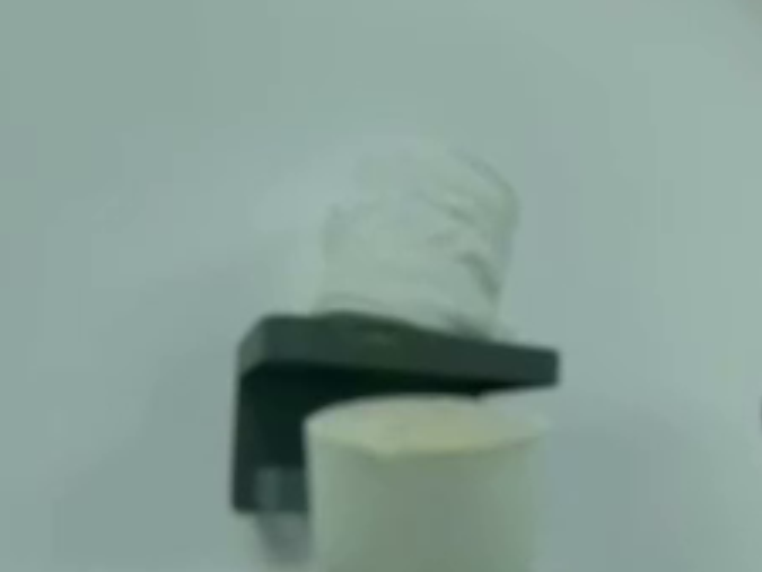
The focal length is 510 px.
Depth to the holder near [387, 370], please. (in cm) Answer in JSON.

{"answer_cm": 23.6}

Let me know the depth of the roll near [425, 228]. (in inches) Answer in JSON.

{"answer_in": 9.9}

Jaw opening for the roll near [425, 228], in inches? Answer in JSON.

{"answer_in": 4.0}

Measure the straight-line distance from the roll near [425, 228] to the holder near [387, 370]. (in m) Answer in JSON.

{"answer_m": 0.074}

